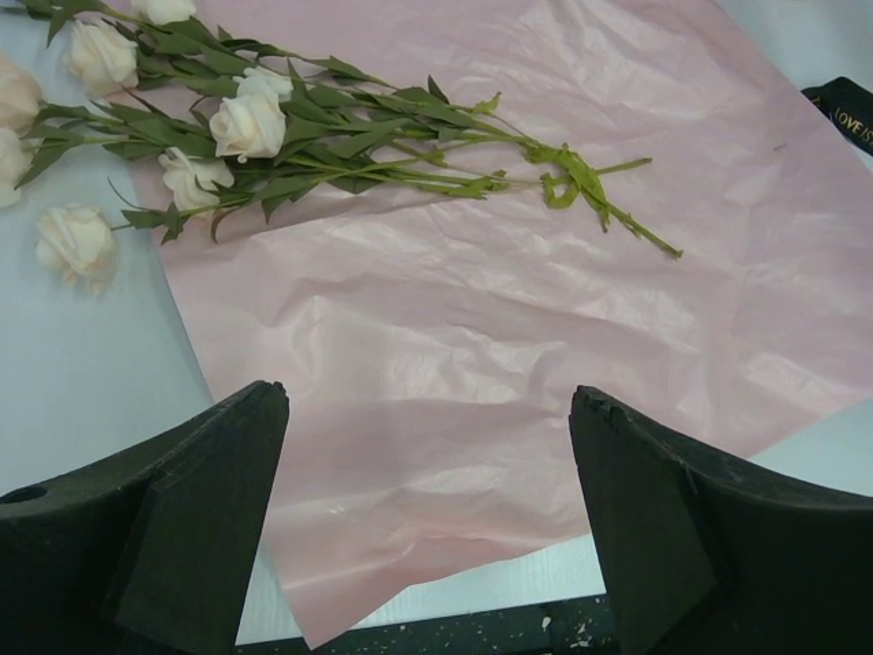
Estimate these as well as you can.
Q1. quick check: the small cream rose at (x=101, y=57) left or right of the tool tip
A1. Left.

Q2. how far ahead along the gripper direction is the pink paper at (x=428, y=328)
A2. 5.7 in.

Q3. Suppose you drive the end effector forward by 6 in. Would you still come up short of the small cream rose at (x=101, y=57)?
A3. Yes.

